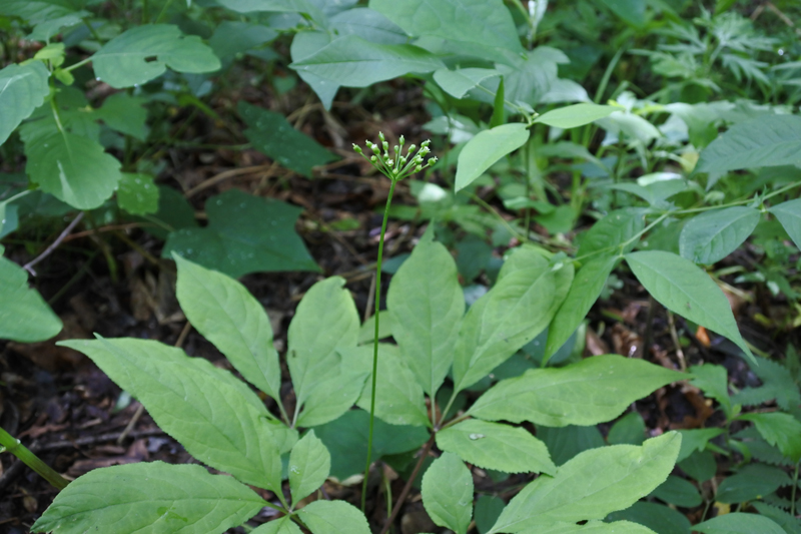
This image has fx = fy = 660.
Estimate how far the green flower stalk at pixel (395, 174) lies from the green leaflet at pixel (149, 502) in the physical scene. Approximately 0.182 m.
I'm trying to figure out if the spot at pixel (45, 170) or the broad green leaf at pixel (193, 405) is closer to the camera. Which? The broad green leaf at pixel (193, 405).
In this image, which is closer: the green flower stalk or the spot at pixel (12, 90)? The green flower stalk is the nearer one.
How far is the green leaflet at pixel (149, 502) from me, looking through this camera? I'd say 0.292 m.
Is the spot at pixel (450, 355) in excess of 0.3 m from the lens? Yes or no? Yes.
